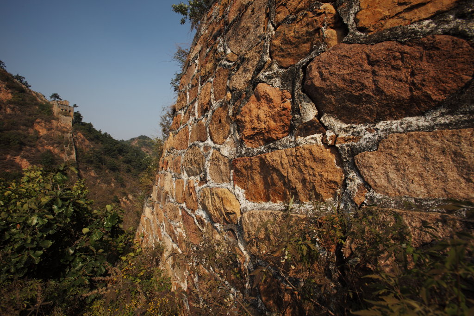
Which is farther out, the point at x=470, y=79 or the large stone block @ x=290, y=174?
large stone block @ x=290, y=174
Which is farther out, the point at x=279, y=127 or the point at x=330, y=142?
point at x=279, y=127
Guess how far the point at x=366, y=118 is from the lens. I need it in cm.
83.8
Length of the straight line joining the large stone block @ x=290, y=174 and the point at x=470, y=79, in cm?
61.3
